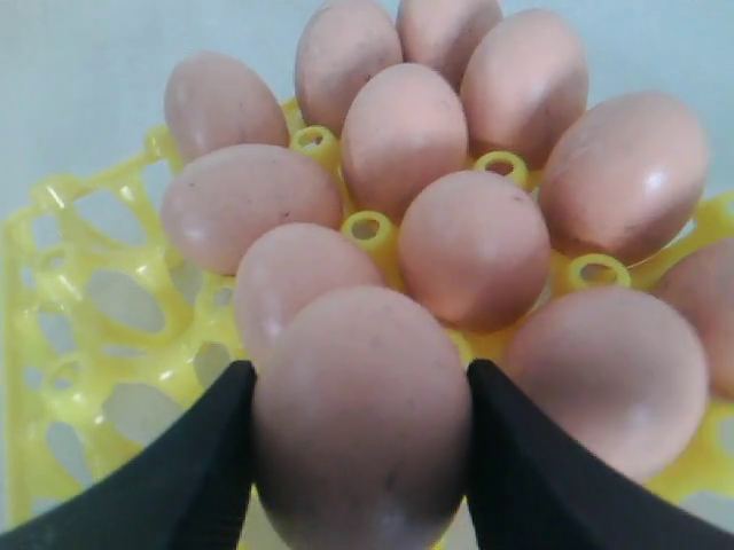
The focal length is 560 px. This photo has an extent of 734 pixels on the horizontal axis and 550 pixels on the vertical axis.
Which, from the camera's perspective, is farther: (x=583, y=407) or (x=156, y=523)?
(x=583, y=407)

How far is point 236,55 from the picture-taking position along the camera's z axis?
34.3 centimetres

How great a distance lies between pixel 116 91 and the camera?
341 mm

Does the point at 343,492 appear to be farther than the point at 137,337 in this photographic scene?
No

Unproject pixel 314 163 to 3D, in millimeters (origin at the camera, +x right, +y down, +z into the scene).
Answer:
(-16, -29, 184)

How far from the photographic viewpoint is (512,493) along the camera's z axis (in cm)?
9.1

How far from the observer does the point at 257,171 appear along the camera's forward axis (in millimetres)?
170

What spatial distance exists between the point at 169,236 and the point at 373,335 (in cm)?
10.2

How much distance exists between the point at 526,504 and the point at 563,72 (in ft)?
0.461

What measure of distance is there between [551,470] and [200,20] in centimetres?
37.4

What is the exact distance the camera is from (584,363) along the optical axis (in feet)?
0.399

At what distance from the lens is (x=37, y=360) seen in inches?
7.65

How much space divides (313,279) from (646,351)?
0.243 ft

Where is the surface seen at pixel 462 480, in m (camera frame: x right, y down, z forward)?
(0.017, 0.039, 0.097)

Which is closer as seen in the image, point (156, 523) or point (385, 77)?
point (156, 523)

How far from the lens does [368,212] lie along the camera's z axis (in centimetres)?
17.7

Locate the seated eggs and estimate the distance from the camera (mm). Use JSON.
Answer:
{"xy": [473, 246], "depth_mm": 143}

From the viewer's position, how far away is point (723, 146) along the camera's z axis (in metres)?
0.236
